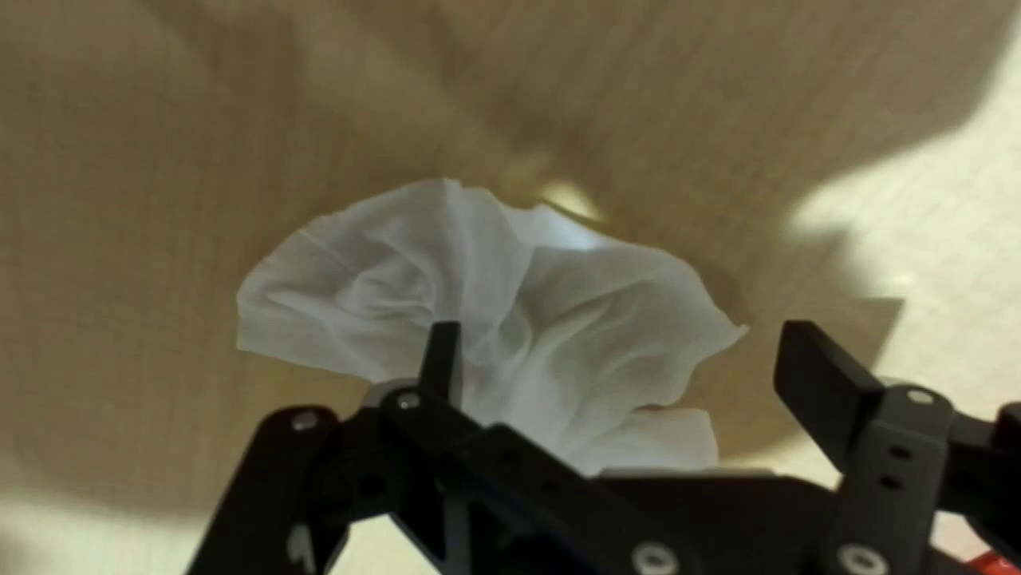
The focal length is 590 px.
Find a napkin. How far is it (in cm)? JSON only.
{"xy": [591, 320], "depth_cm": 17.3}
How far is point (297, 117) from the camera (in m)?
0.14
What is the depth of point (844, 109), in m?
0.14
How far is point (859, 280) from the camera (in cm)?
16.7
